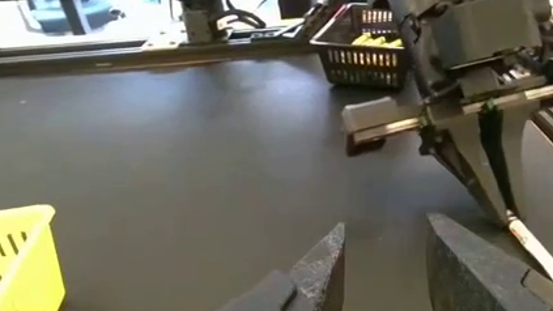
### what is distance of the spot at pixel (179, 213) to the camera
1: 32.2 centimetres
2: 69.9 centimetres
1

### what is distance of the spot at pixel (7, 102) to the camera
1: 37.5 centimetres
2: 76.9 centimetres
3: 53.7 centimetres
3

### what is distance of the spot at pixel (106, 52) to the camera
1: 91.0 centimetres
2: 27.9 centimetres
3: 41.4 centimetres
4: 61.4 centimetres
4

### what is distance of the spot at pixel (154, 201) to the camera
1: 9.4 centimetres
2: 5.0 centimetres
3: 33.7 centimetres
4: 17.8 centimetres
3

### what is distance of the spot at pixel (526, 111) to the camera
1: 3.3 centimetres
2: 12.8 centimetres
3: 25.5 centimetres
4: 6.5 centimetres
3

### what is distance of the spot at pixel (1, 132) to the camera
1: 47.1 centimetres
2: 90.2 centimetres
1

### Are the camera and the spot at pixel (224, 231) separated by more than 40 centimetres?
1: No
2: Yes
1

